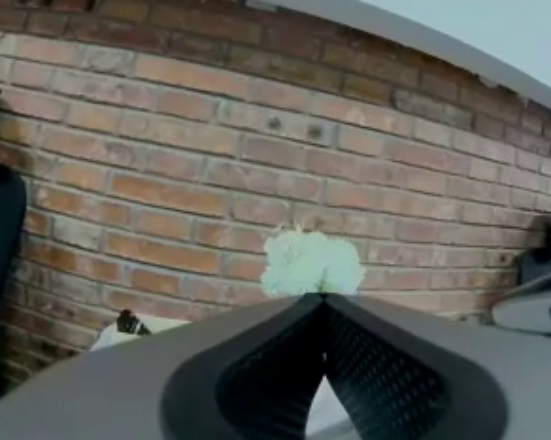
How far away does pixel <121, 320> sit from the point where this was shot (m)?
0.404 metres.
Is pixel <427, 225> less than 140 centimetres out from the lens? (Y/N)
Y.
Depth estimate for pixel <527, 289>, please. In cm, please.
21.5 centimetres.
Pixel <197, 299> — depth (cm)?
59.5 centimetres.
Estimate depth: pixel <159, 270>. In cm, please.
57.6 centimetres.
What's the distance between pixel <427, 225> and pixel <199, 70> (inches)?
23.8 inches.
